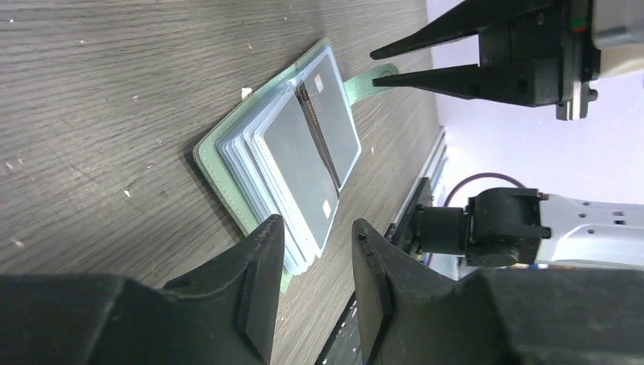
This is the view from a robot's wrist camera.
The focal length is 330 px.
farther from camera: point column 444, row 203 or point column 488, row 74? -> Point column 444, row 203
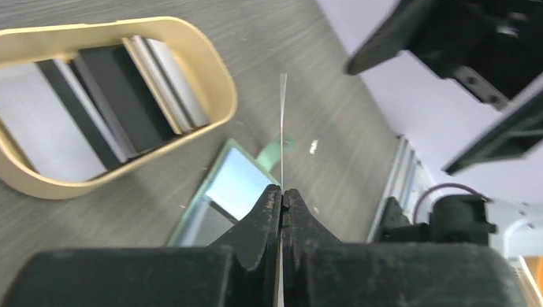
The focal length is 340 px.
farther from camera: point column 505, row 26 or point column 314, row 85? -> Point column 314, row 85
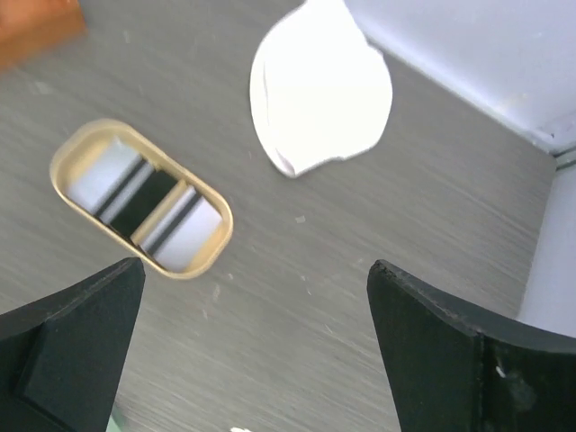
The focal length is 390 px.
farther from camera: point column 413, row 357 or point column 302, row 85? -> Point column 302, row 85
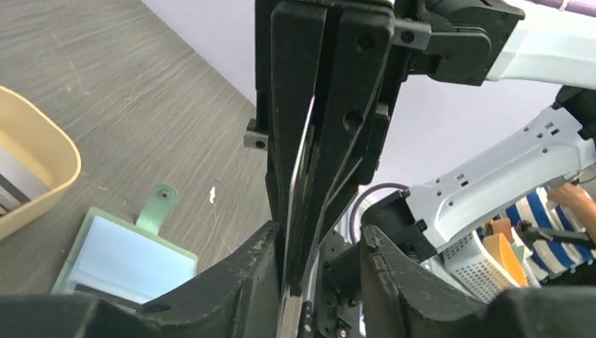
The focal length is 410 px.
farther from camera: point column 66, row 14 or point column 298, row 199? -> Point column 66, row 14
